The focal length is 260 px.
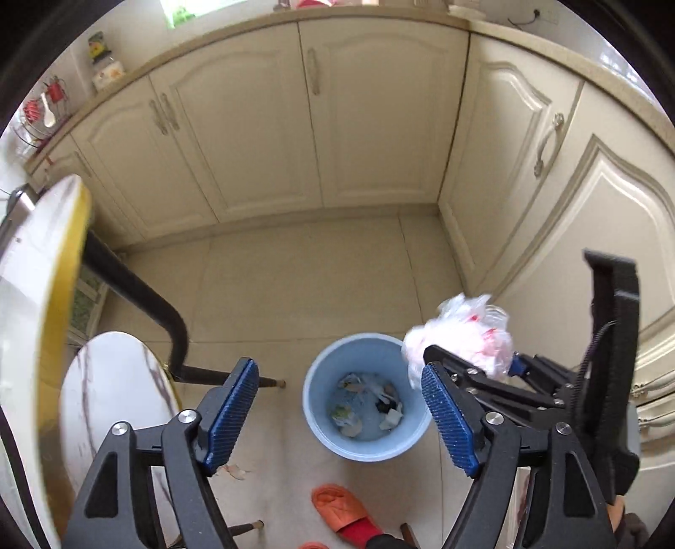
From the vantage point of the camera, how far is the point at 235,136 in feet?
2.16

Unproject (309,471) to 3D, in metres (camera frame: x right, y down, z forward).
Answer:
(-0.079, 0.457, 0.617)

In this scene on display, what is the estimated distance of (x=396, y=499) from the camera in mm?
559

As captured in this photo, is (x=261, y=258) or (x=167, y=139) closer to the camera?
(x=167, y=139)

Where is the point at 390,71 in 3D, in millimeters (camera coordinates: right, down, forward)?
(129, -570, 513)

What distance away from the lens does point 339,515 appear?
503 mm

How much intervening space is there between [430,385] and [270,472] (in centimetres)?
71.5

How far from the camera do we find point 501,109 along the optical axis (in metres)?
0.44

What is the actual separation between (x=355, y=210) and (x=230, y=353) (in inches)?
25.36

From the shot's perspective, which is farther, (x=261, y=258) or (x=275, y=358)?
(x=261, y=258)

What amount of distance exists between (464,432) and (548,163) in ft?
1.77

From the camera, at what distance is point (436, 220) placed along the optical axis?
3.270ft

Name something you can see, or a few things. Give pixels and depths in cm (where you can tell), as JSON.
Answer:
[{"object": "small scrap", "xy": [236, 471], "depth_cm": 61.9}, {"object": "orange slipper", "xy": [342, 511], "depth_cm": 51.0}, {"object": "pale tiled floor", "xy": [304, 287], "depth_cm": 89.6}, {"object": "blue trash bin", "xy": [363, 397], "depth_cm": 63.9}, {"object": "round marble worktop", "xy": [38, 304]}, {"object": "cream cabinets", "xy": [338, 118], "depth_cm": 64.4}]

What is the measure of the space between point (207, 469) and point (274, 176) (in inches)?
34.68

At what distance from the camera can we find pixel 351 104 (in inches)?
23.81

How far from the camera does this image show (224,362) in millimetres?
786

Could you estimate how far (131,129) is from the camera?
541 millimetres

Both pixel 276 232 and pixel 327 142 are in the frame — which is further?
pixel 276 232
